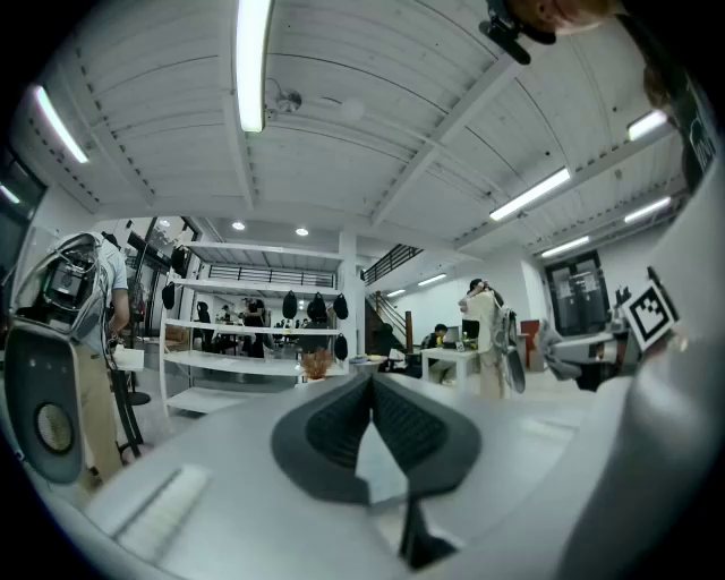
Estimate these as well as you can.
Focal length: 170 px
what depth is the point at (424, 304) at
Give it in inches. ~213.8 inches
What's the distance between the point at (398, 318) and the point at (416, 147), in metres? ~4.796 metres
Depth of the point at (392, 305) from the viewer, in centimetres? ~655.6 centimetres
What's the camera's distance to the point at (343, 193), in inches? ~89.7 inches
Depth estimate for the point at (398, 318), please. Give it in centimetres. ~555.5 centimetres
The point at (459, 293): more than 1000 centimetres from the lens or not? Nope
